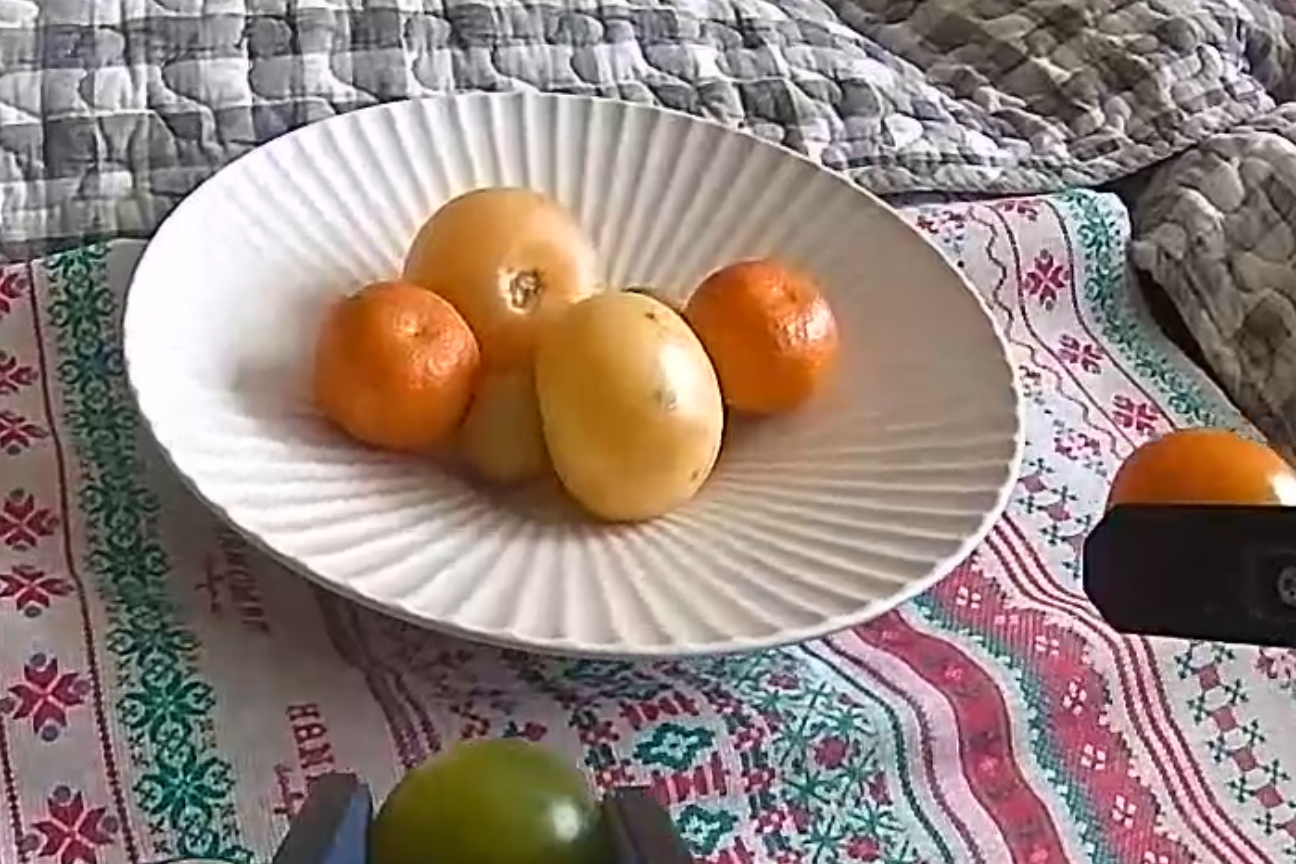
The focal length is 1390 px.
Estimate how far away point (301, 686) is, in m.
0.266
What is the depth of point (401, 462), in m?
0.318
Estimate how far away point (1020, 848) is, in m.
0.264
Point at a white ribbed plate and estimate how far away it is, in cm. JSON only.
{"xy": [827, 508], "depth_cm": 30.5}
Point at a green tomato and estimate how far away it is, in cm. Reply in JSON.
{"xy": [488, 844], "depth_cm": 14.1}
